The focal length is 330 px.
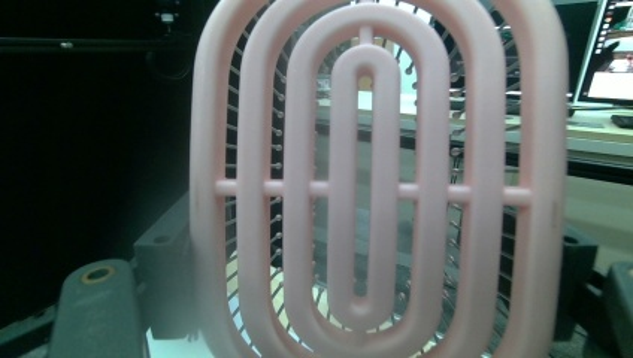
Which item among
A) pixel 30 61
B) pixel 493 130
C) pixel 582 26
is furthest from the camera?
pixel 582 26

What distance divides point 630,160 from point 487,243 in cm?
122.0

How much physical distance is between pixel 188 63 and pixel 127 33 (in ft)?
0.83

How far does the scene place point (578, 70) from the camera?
1224mm

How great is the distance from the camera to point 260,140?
0.228ft

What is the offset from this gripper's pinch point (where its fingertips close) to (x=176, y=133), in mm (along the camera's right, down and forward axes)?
(-628, -207, 1329)

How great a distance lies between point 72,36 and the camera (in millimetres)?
1103

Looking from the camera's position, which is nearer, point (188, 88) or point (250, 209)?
point (250, 209)

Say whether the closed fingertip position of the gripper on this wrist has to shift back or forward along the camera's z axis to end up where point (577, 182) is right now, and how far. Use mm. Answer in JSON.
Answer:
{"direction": "forward", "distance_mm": 962}

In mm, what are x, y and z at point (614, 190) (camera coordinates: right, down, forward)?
(947, 37, 1023)

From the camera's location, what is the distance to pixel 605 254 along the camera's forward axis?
43.07 inches

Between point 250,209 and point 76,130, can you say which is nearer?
point 250,209

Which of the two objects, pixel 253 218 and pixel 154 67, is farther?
pixel 154 67

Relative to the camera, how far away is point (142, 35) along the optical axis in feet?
4.13

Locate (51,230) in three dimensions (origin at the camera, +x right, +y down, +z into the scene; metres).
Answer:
(-0.940, 0.185, 1.144)

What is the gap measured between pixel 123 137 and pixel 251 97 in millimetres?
1425

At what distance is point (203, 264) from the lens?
7.1 cm

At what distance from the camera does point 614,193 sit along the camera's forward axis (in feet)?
3.36

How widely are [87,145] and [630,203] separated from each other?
184.1cm

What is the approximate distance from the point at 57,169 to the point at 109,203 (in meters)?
0.22

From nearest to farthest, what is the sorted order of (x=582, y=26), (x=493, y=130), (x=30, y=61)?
(x=493, y=130), (x=30, y=61), (x=582, y=26)

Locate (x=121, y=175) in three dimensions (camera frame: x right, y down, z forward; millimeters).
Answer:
(-779, -13, 1295)

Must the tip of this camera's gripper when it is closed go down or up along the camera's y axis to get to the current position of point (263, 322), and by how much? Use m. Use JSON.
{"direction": "down", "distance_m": 0.025}

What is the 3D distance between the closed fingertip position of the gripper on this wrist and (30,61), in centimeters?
132.1

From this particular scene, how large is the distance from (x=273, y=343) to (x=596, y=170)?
0.94m

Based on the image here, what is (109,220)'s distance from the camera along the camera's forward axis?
1.29 metres

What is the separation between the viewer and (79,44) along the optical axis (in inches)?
41.78
